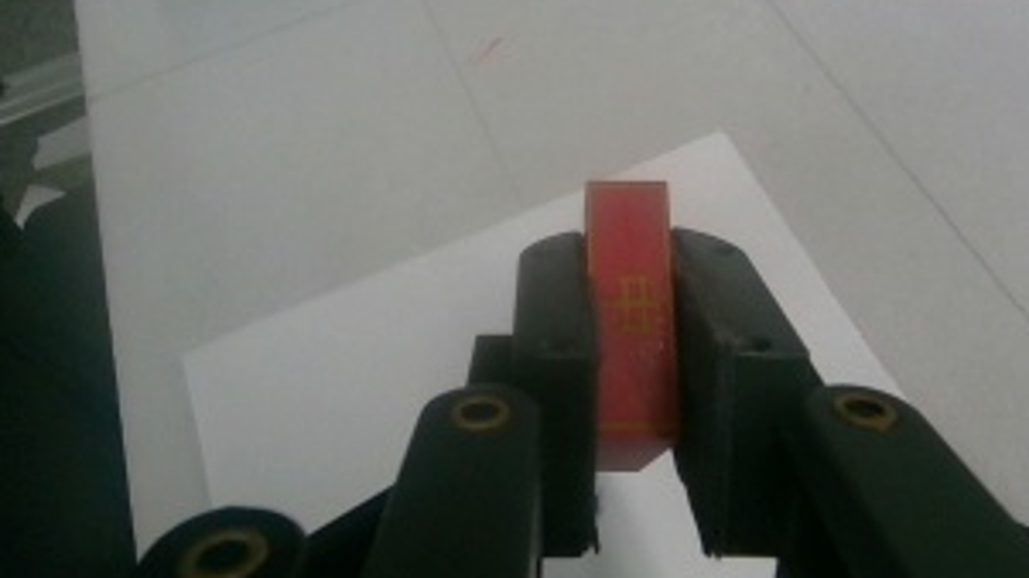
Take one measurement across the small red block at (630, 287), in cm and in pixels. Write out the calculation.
True span ≈ 3.9 cm
Edge pixels: (625, 181), (639, 468)
Apparent span = √((639 - 625)² + (468 - 181)²) = 287 px
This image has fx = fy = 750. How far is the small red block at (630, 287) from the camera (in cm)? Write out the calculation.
Distance = focal length × true span / apparent span = 750 × 3.9 / 287 = 10.2 cm
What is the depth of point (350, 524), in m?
0.067
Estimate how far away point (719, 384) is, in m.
0.076
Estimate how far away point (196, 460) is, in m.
0.167
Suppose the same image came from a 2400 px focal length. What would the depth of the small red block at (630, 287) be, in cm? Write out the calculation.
Distance = focal length × true span / apparent span = 2400 × 3.9 / 287 = 32.6 cm
